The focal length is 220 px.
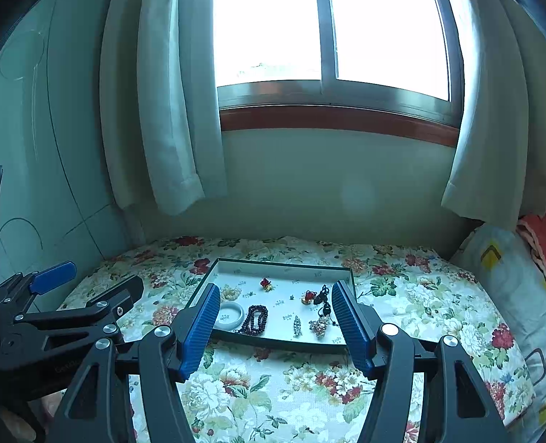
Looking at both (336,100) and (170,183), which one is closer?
(170,183)

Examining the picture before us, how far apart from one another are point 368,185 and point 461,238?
1.581 feet

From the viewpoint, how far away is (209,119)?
545 mm

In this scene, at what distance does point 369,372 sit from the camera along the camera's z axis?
0.203 feet

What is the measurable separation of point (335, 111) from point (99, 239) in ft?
3.060

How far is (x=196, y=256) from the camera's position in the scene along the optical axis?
643mm

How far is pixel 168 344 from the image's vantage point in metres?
0.071

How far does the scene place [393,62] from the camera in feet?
1.816

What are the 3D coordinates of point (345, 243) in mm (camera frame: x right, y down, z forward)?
(248, 76, 731)

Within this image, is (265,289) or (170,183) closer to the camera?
(265,289)

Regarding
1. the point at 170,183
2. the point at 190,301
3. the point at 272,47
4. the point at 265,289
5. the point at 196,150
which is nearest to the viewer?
the point at 190,301

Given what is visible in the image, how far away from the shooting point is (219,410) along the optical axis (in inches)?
9.15

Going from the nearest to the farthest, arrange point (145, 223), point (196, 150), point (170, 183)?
point (170, 183), point (196, 150), point (145, 223)

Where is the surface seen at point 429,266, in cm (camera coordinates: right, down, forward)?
(45.8, 12.6, 52.0)

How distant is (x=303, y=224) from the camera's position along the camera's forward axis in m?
0.727

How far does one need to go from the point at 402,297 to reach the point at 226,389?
1.341ft

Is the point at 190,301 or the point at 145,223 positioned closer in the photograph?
the point at 190,301

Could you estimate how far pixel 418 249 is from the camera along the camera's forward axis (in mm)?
607

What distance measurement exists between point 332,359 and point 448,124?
818mm

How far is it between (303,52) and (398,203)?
0.631m

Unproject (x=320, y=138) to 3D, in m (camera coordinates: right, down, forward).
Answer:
(0.139, -0.246, 0.614)

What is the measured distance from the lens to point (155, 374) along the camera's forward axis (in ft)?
0.174

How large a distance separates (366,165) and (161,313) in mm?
682
